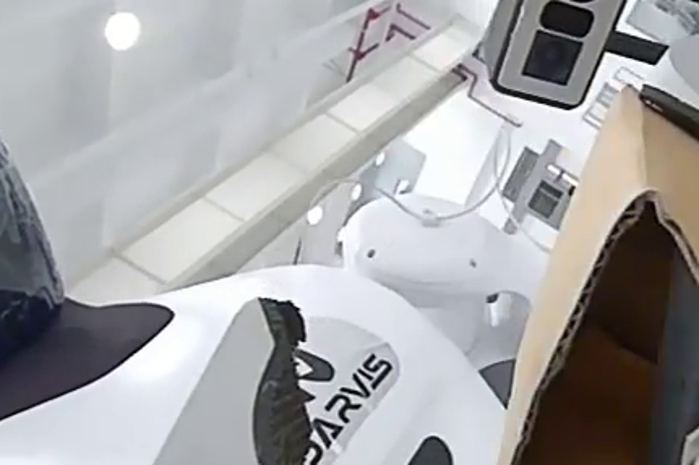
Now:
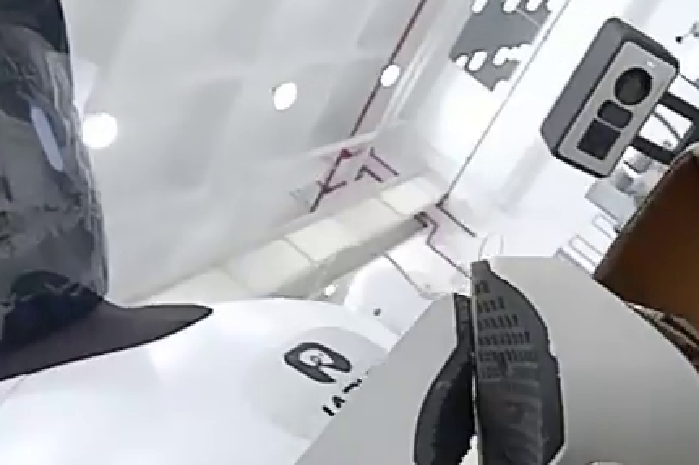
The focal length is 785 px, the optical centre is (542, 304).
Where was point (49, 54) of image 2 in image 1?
out of view
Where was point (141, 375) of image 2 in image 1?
[97, 415]
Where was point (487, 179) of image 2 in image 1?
hidden
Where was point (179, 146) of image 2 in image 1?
[205, 35]
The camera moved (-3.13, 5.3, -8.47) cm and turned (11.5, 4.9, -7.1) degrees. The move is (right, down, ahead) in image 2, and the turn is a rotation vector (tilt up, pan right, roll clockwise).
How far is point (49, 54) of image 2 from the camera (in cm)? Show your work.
In image 1: out of view, so can't triangulate
Depth by eye ≈ 44.7 cm
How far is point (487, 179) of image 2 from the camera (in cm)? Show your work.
In image 1: hidden, so can't triangulate
Depth by eye ≈ 710.6 cm
